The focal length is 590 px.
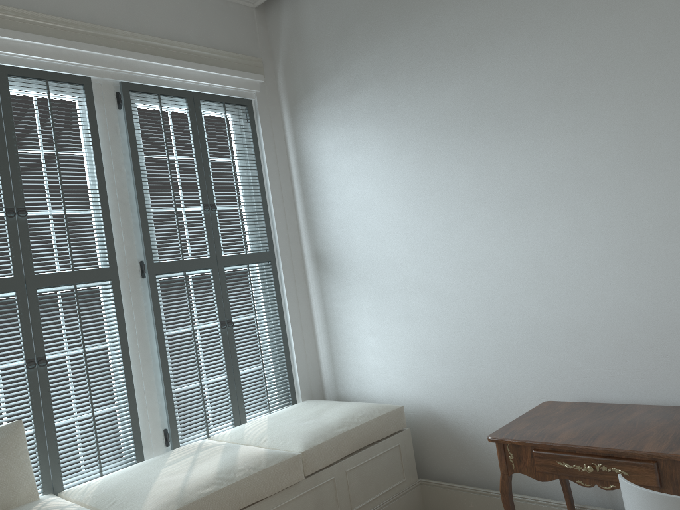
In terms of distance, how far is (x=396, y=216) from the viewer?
3.29m

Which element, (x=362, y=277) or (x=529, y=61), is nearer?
(x=529, y=61)

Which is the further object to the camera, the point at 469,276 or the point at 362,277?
the point at 362,277

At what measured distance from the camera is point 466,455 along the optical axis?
3.10 m

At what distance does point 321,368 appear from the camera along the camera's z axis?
3.81 m

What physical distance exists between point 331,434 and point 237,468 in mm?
537

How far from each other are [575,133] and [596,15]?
1.60 feet

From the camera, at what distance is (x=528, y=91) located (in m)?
2.71

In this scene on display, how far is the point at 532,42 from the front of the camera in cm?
268

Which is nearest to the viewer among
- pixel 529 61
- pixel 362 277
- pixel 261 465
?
pixel 261 465

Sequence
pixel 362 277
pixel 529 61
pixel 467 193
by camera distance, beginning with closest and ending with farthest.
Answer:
pixel 529 61 < pixel 467 193 < pixel 362 277

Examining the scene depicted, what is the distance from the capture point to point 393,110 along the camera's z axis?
3.25m

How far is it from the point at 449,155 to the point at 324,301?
4.15 ft

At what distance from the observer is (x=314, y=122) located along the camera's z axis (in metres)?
3.67

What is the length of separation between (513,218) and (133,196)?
1944 mm

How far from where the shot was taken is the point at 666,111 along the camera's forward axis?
2331 mm

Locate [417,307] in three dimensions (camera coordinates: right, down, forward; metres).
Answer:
(0.43, 0.29, 3.24)

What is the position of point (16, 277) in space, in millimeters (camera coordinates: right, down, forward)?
(-1421, 101, 2591)

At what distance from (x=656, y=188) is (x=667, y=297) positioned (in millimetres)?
440

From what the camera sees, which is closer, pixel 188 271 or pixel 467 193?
pixel 467 193

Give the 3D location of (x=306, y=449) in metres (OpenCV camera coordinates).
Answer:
(-0.15, 0.88, 2.67)

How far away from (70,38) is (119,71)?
276mm

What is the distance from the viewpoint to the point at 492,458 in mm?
2997
